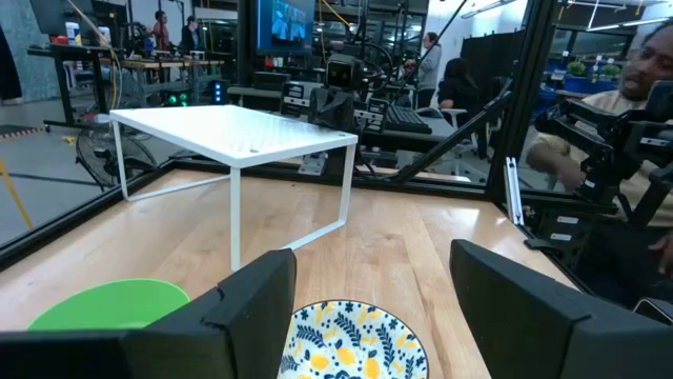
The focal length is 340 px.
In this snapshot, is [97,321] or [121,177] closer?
[97,321]

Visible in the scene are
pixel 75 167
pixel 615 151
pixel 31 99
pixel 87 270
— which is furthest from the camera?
pixel 31 99

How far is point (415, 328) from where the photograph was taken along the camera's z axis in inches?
14.41

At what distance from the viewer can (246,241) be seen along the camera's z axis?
0.505m

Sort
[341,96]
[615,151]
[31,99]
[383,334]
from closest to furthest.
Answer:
[383,334] < [341,96] < [615,151] < [31,99]

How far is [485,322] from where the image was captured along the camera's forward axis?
0.086 m

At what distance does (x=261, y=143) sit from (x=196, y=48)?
4.505 metres

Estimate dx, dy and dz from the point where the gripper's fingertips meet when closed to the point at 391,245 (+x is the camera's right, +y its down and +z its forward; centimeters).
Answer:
(7.2, 6.3, 42.2)

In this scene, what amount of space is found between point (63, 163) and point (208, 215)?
10.257 ft

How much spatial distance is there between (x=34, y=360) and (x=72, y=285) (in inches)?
17.42

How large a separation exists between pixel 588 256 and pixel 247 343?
931mm

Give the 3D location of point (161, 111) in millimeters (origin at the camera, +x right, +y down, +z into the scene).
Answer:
(-293, -135, 557)

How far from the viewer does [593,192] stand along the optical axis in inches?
29.38

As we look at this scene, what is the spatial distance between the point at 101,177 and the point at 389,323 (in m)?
2.519

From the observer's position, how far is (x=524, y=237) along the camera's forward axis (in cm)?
60.7

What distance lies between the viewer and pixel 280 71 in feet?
3.823

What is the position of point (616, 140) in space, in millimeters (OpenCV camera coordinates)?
(565, -107, 686)

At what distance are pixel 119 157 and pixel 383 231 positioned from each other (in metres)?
0.459

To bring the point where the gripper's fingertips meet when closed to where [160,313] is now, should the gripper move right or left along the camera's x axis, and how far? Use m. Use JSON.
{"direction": "left", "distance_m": 0.182}

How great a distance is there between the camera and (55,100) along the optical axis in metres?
3.899

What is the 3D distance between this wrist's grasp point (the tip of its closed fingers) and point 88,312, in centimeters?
32.1

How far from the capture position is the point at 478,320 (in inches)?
3.50

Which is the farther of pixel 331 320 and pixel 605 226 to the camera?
pixel 605 226

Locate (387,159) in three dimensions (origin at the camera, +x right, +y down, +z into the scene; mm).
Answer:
(147, -102, 1040)

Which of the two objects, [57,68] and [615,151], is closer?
[615,151]

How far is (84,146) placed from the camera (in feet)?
7.420

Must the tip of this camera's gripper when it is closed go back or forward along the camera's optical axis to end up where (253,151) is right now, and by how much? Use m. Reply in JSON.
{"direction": "forward", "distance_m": 0.284}
